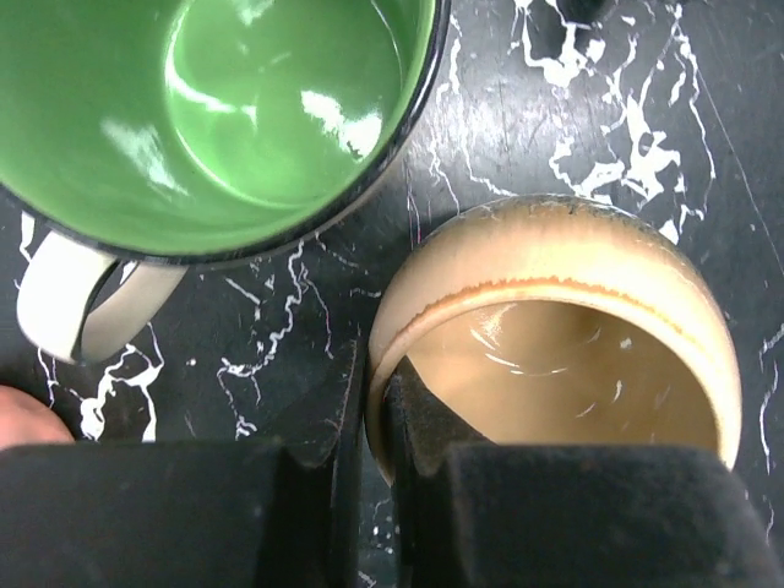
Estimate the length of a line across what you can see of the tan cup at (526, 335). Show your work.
True span ≈ 8.4 cm
Opposite edges: (370, 342), (726, 328)
Span in pixels = sqrt((726 - 370)^2 + (342 - 328)^2) = 356 px
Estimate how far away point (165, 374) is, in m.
0.216
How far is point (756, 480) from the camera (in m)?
0.223
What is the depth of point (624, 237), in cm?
11.0
